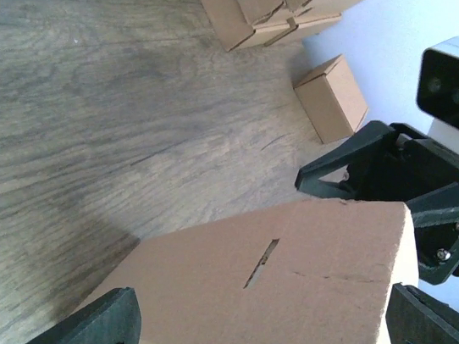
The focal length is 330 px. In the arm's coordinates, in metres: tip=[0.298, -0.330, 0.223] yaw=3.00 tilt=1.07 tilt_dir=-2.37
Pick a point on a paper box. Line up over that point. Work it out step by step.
Paper box: pixel (236, 34)
Going straight down, the gripper lands at: (37, 303)
Gap right in the picture ≈ 0.152 m
Gap up in the picture ≈ 0.322 m
Picture right, in the arm's axes = (cos(yaw), sin(yaw)) = (cos(3.00), sin(3.00)) = (-0.990, 0.141)
Picture up, in the arm's axes = (-sin(yaw), cos(yaw)) = (-0.141, -0.990)
Move = gap right × picture right + gap up × picture up = 0.152 × (-0.990, 0.141) + 0.322 × (-0.141, -0.990) = (-0.196, -0.297) m
Target = tip + move = (0.298, -0.330) + (-0.196, -0.297) = (0.102, -0.627) m
Length of the move = √((-0.196)² + (-0.297)²) = 0.356 m
Already lined up (within 0.02 m)? 0.356 ≥ 0.02, so no
